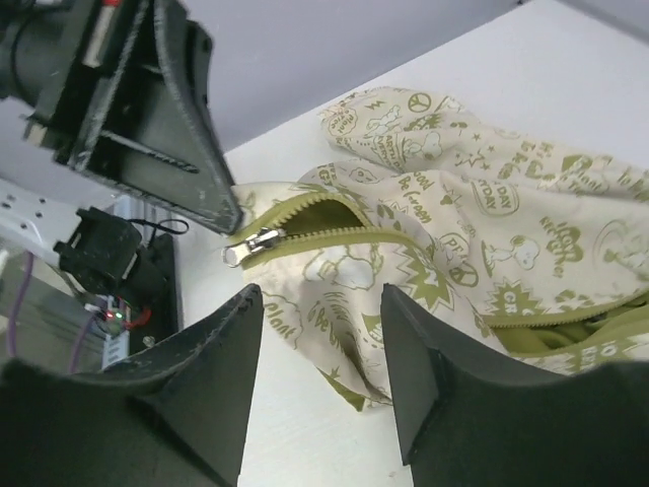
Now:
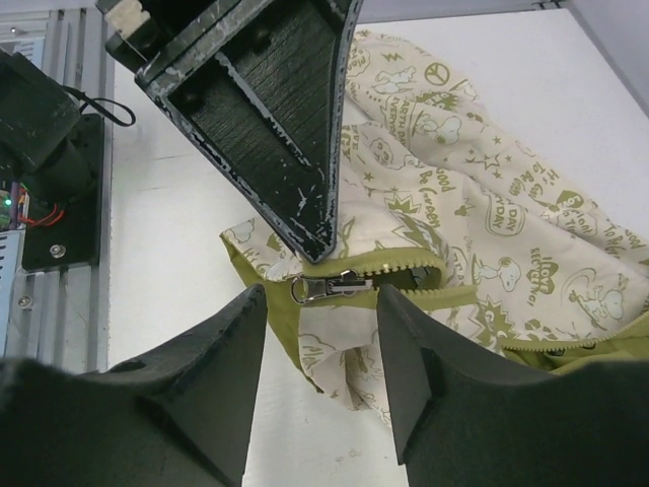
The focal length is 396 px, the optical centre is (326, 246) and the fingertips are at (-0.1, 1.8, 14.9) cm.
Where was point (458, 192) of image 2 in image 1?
[437, 185]
